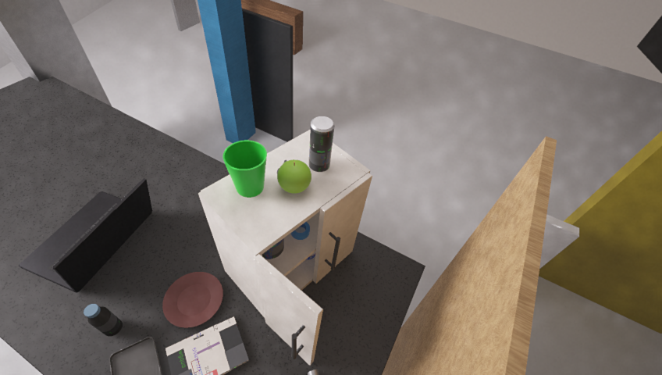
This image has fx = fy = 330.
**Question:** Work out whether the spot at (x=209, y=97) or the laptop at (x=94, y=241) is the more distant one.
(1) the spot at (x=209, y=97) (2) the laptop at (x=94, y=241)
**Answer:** (1) the spot at (x=209, y=97)

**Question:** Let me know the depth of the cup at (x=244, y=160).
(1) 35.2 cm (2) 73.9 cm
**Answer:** (2) 73.9 cm

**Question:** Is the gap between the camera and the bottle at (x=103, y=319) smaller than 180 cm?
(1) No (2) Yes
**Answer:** (2) Yes

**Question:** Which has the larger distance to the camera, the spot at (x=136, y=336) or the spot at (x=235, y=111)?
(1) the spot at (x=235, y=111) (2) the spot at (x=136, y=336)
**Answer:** (1) the spot at (x=235, y=111)

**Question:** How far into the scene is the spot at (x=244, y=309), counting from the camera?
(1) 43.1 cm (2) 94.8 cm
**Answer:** (2) 94.8 cm

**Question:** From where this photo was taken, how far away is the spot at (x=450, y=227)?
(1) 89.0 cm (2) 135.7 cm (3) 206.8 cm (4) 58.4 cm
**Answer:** (3) 206.8 cm

